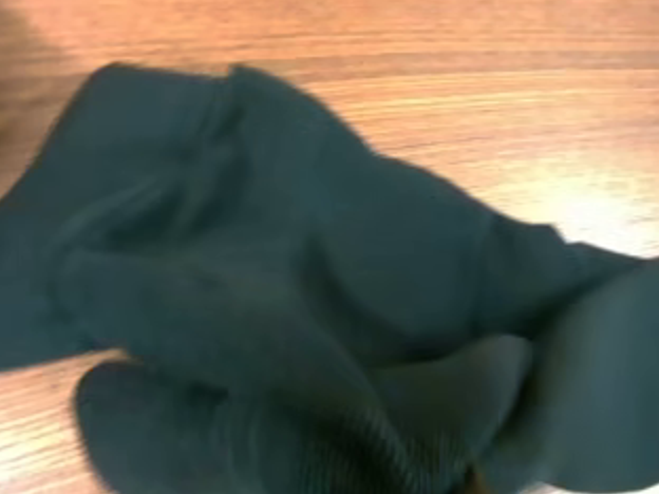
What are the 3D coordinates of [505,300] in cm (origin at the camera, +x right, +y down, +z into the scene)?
(9.4, 2.9, 35.5)

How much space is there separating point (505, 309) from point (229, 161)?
6.25 inches

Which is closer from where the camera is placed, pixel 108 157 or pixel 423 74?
pixel 108 157

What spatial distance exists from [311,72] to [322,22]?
2.9cm

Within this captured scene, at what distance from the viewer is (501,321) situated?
352 mm

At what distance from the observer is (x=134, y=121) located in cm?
31.3

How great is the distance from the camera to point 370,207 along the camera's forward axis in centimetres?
34.1

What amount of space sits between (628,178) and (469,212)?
4.66 inches

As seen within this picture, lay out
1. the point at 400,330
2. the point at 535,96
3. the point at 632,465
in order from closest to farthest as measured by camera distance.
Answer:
1. the point at 400,330
2. the point at 632,465
3. the point at 535,96

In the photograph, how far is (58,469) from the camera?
0.946 feet

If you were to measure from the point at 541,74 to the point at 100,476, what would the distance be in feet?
1.012

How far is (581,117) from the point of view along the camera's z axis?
397mm

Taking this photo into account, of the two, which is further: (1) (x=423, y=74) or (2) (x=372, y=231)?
(1) (x=423, y=74)

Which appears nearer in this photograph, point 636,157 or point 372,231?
point 372,231

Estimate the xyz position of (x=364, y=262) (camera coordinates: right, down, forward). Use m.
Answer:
(0.018, 0.008, 0.334)

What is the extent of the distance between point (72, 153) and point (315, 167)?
0.343ft

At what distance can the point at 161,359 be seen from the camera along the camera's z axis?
282mm

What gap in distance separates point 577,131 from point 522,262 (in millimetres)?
94

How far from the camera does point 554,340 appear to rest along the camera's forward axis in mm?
356

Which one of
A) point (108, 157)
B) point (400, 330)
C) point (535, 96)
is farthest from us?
point (535, 96)

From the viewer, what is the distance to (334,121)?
13.62 inches

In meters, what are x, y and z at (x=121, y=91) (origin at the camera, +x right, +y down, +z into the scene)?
(-0.089, -0.068, 0.315)

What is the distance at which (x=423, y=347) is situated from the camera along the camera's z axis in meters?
0.332
